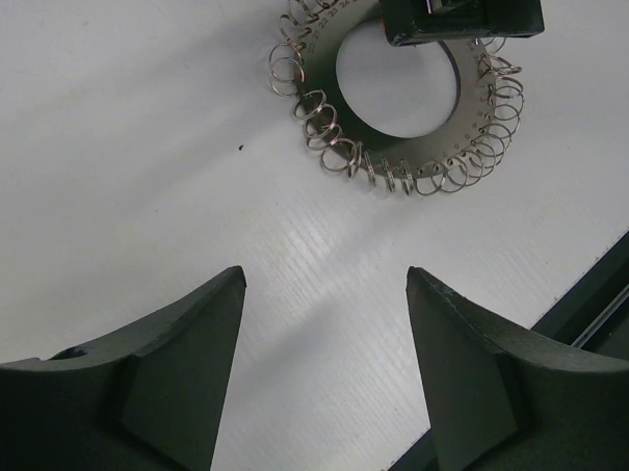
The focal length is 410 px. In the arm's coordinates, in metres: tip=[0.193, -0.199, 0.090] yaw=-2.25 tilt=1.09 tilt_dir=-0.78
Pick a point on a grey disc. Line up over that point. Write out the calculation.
Grey disc: at (358, 8)
Where the gripper would land: (297, 286)
Error right in the image: about 0.037 m
Error up in the image: about 0.182 m
Image right, in the arm's axes = (cos(yaw), sin(yaw)) = (cos(-2.25), sin(-2.25)) = (-0.628, -0.778)
Image up, in the arm's axes = (-sin(yaw), cos(yaw)) = (0.778, -0.628)
Move = error right * image right + error up * image up = 0.037 * (-0.628, -0.778) + 0.182 * (0.778, -0.628) = (0.118, -0.143) m
Target = tip + move = (0.193, -0.199) + (0.118, -0.143) = (0.311, -0.342) m
Length of the move = sqrt(0.118^2 + (-0.143)^2) = 0.185 m
Already lined up (within 0.02 m)? 0.185 >= 0.02, so no
